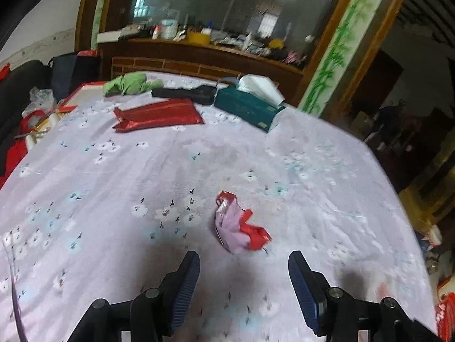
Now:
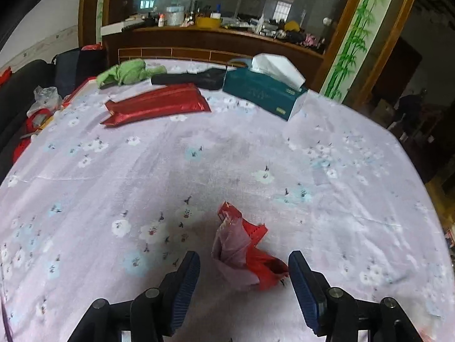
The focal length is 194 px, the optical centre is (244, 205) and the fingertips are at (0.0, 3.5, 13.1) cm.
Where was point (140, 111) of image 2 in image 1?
[147, 120]
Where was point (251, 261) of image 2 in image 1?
[244, 226]
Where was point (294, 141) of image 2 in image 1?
[273, 149]
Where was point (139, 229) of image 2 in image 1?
[155, 211]
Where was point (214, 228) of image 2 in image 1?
[213, 211]
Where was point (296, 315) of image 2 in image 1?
[279, 278]
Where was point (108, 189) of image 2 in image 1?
[125, 181]
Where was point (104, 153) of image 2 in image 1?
[117, 153]
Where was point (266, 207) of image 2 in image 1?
[251, 198]
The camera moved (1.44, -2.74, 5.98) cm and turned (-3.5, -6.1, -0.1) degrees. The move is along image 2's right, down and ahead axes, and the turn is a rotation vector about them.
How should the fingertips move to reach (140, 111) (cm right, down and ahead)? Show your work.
Same point in image 1: (147, 120)
Lens distortion: too large to triangulate
Depth ≈ 23.0 cm
Right of the camera ≈ -15.2 cm
Down from the camera ≈ -13.7 cm
From the fingertips = (right, down, depth) - fingertips = (-15.2, -13.7, 23.0) - (0.0, 3.5, 13.1) = (-15.2, -17.2, 9.9) cm
Would the fingertips close on that exact spot? no
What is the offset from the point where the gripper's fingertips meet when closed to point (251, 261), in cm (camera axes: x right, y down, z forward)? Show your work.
Same point in image 1: (244, 226)
Lens distortion: small
With the camera's turn undone = (244, 226) rotated by (3.5, 6.1, 0.1) degrees = (265, 214)
Parallax in y = 214 - 261 = -47 px
Pixels from centre = 214 - 205 = 9 px
Depth = (focal length * move down - pixels from centre * move ahead) / parallax = (194 * (-2.74) - 9 * 5.98) / (-47) = (-531.56 - 53.82) / (-47) = -585.38 / (-47) = 12.5 cm
Right of the camera = (x - centre x) * depth / focal length = (251 - 244) * 12.5 / 194 = 0.5 cm
Down from the camera = (y - centre y) * depth / focal length = (261 - 205) * 12.5 / 194 = 3.6 cm
From the fingertips = (right, down, depth) - fingertips = (0.5, 3.6, 12.5) - (0.0, 3.5, 13.1) = (0.5, 0.1, -0.6) cm
Would the fingertips close on that exact spot? yes
